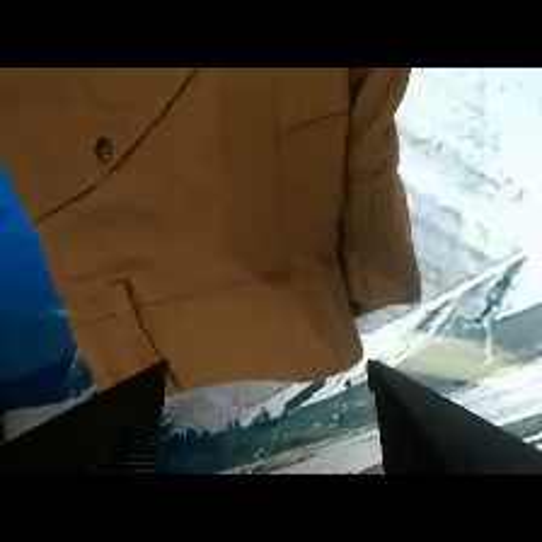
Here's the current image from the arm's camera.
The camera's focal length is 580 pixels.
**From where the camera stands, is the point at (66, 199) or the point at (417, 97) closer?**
The point at (417, 97)

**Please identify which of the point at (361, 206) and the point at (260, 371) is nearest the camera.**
The point at (361, 206)

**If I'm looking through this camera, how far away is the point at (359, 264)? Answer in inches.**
About 7.0 inches

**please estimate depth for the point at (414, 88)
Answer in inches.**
About 6.8 inches

